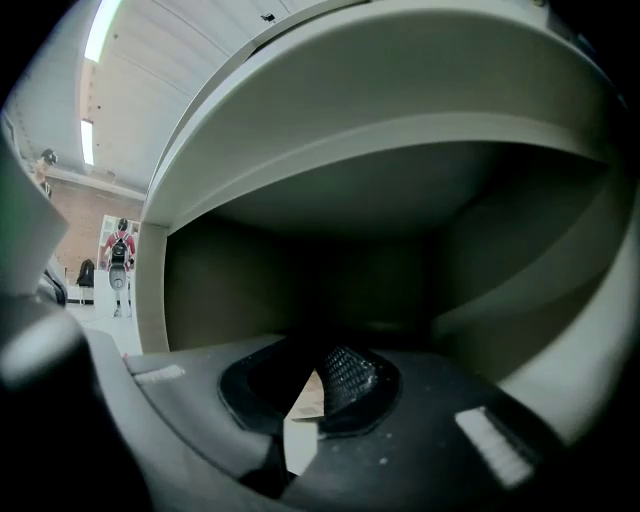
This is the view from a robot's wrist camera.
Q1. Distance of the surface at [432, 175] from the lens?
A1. ~0.085m

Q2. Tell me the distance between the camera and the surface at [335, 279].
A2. ~0.406m

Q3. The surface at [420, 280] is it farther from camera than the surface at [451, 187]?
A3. yes

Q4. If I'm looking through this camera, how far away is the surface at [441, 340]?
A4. ~0.190m

